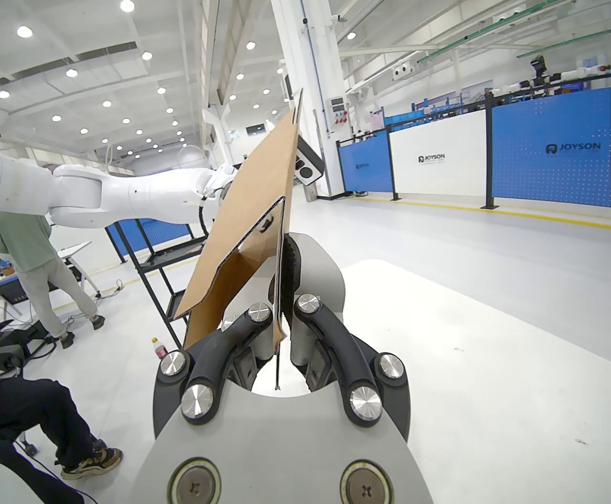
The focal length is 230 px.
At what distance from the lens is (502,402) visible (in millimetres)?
271

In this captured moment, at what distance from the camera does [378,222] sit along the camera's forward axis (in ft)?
9.355

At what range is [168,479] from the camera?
0.047m

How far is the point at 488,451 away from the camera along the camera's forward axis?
0.231 m

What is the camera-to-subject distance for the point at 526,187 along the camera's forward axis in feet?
6.516

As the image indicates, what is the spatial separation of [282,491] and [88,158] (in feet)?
23.851

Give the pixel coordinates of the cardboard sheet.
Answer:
(248, 210)

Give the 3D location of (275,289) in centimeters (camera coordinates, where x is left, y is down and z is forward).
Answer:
(0.6, 1.7, 10.0)

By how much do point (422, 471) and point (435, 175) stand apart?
3.458 metres

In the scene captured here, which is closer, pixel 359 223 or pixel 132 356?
pixel 132 356

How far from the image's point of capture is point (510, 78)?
3174mm

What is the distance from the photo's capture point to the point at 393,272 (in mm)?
611

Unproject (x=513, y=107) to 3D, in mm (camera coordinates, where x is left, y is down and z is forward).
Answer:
(-2134, -1353, 1879)

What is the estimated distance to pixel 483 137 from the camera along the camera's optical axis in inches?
87.22

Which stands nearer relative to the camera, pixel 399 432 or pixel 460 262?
pixel 399 432

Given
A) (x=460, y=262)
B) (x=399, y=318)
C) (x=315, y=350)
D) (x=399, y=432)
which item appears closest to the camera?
(x=399, y=432)

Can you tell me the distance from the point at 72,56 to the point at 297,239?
17.646 feet

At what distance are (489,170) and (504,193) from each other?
0.940 feet
